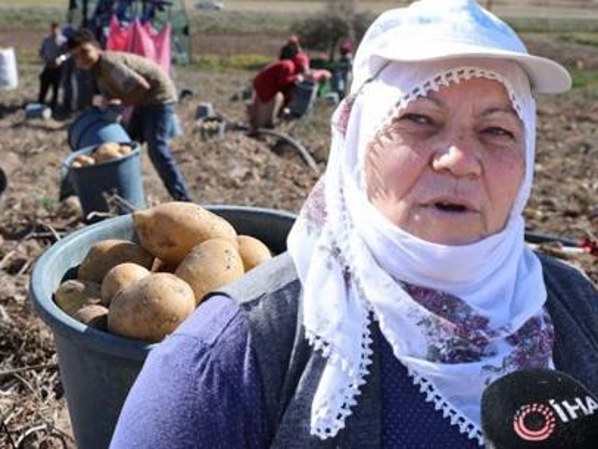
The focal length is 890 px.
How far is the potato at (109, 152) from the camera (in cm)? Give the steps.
Edges: (92, 156), (121, 148)
Real size ~ 19.0 cm
Size in pixels = sqrt((121 - 92)**2 + (156 - 148)**2) = 30 px
Distance from the camera = focal length * real size / size in pixels = 890 * 19.0 / 30 = 563.7 cm
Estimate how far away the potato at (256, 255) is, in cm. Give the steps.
Edges: (239, 235), (255, 267)
Real size ~ 10.9 cm
Size in pixels = sqrt((255 - 239)**2 + (267 - 235)**2) = 36 px
Distance from the camera = focal length * real size / size in pixels = 890 * 10.9 / 36 = 269.5 cm
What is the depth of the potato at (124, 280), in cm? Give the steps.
Edges: (102, 302), (148, 268)
Real size ~ 16.0 cm
Size in pixels = sqrt((148 - 102)**2 + (302 - 268)**2) = 57 px
Distance from the camera = focal length * real size / size in pixels = 890 * 16.0 / 57 = 249.8 cm
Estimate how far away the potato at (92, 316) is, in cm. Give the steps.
Edges: (73, 315), (107, 315)
Real size ~ 9.1 cm
Size in pixels = 107 - 73 = 34 px
Distance from the camera = focal length * real size / size in pixels = 890 * 9.1 / 34 = 238.2 cm
